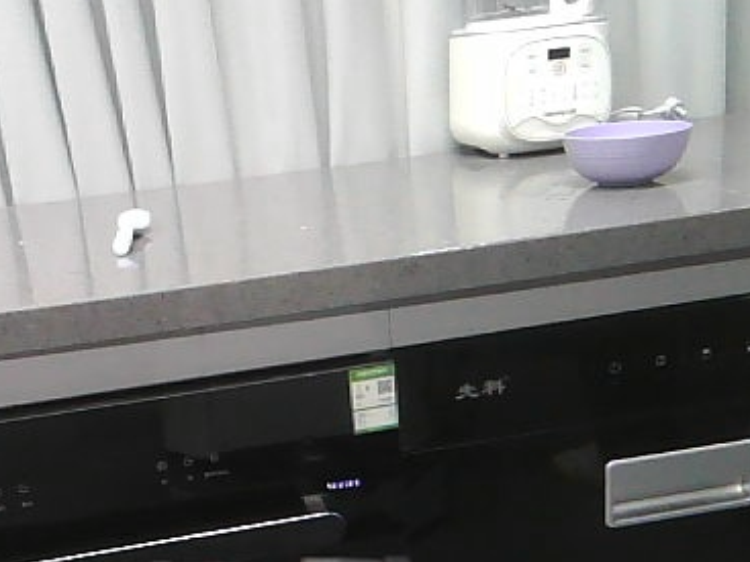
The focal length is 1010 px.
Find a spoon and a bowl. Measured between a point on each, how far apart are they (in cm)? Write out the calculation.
Spoon: pixel (131, 233), depth ~ 110.3 cm
Bowl: pixel (626, 152), depth ~ 106.4 cm
Difference in the image plane ~ 53.1 cm
Depth difference = 110.3 - 106.4 = 3.9 cm
Distance = sqrt(difference in the image plane**2 + depth difference**2) = sqrt(53.1**2 + 3.9**2) = 53.2 cm
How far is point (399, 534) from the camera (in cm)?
101.9
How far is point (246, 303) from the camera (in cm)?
91.6
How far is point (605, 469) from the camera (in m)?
1.033
